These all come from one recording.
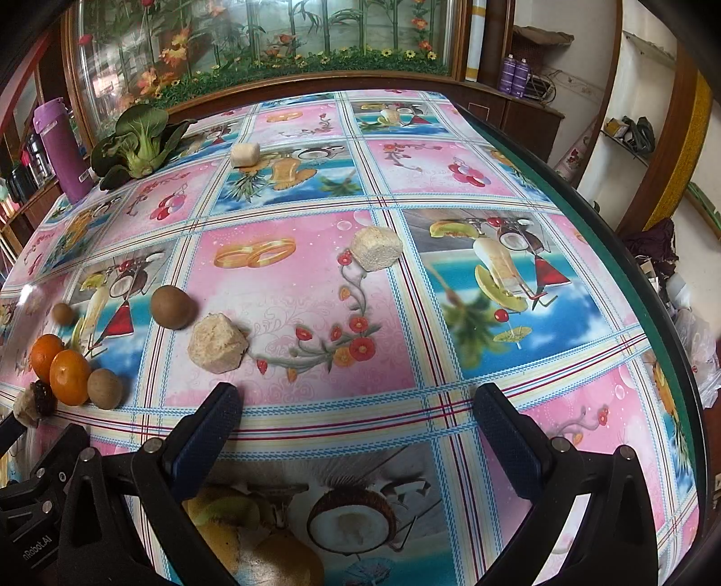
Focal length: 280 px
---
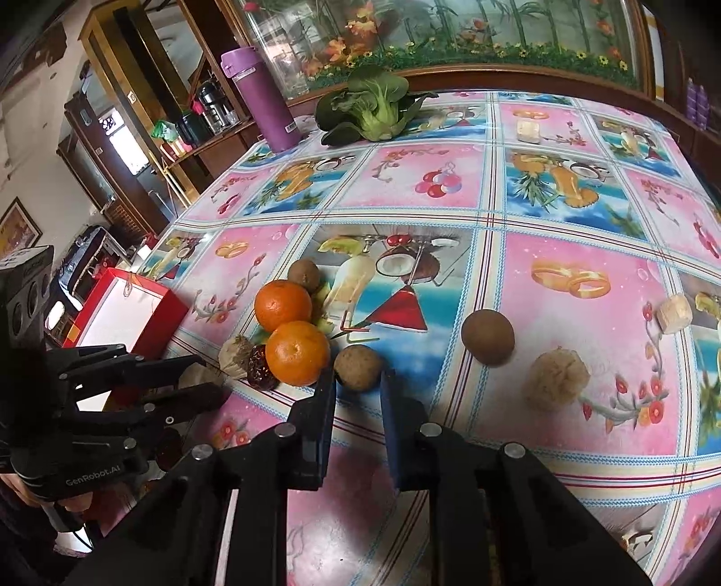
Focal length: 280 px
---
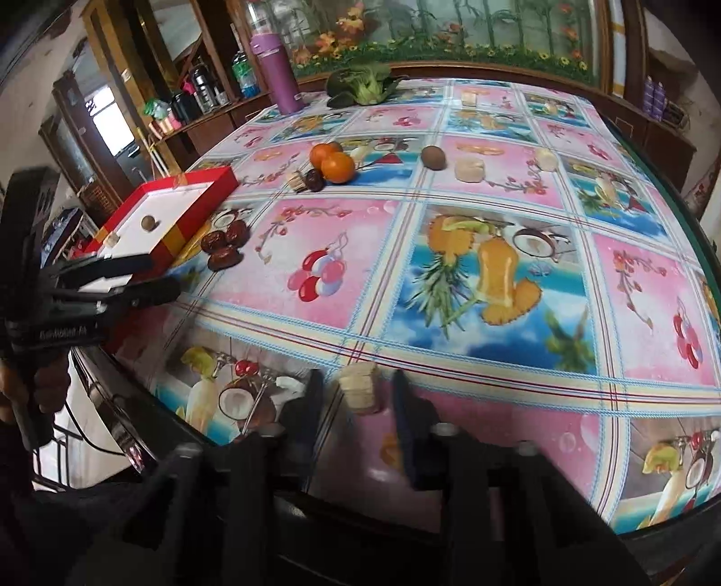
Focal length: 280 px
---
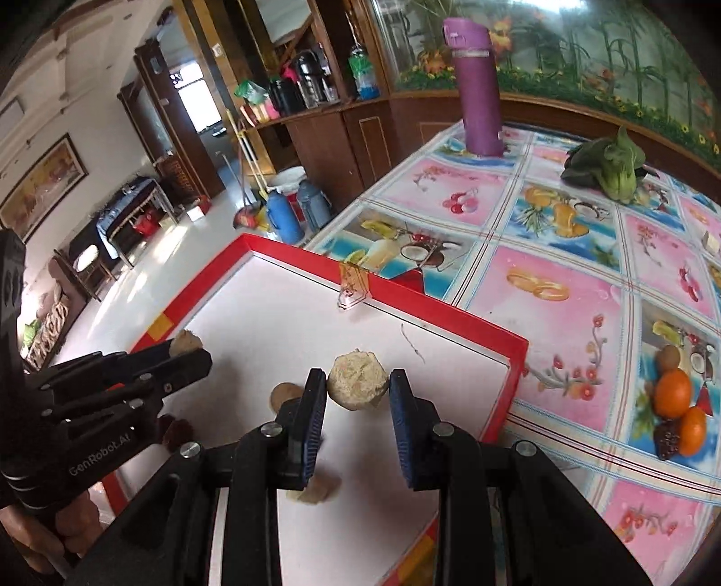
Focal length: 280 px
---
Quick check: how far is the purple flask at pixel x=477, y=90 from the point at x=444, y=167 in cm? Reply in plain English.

The distance of the purple flask at pixel x=477, y=90 from the point at x=444, y=167 is about 13.5 centimetres.

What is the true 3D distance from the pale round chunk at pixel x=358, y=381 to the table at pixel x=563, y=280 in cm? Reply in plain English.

The pale round chunk at pixel x=358, y=381 and the table at pixel x=563, y=280 sit about 18.5 centimetres from each other.

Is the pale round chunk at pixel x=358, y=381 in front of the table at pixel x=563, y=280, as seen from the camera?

Yep

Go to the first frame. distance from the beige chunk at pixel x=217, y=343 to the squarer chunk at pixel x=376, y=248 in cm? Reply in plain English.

Between the beige chunk at pixel x=217, y=343 and the squarer chunk at pixel x=376, y=248, the distance is 8.9 centimetres.

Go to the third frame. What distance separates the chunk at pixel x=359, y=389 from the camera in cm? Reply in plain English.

The distance between the lens and the chunk at pixel x=359, y=389 is 11.5 centimetres.

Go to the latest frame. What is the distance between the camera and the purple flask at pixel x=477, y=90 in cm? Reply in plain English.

From where the picture was taken, the purple flask at pixel x=477, y=90 is about 27.5 centimetres away.

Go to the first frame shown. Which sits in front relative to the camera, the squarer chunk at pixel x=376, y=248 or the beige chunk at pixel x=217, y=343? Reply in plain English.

Comparing the squarer chunk at pixel x=376, y=248 and the beige chunk at pixel x=217, y=343, the smaller distance from the camera belongs to the beige chunk.

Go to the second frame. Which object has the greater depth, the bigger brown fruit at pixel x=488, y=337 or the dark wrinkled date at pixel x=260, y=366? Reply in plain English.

Depth comparison of the bigger brown fruit at pixel x=488, y=337 and the dark wrinkled date at pixel x=260, y=366: the farther is the dark wrinkled date.

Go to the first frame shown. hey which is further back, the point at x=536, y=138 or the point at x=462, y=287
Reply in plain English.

Given the point at x=536, y=138 and the point at x=462, y=287, the farther one from the lens is the point at x=536, y=138.

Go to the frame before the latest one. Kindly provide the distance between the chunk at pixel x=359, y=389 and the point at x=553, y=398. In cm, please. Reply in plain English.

The estimated distance from the point at x=553, y=398 to the chunk at pixel x=359, y=389 is 9.6 centimetres.

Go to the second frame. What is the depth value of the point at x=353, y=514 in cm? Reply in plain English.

Looking through the camera, the point at x=353, y=514 is about 9.6 centimetres away.

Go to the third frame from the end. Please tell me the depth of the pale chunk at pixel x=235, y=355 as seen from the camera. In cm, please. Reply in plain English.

Relative to the camera, the pale chunk at pixel x=235, y=355 sits at a depth of 14.8 centimetres.

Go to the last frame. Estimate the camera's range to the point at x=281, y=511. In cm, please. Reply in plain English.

The distance between the lens and the point at x=281, y=511 is 12.0 centimetres.

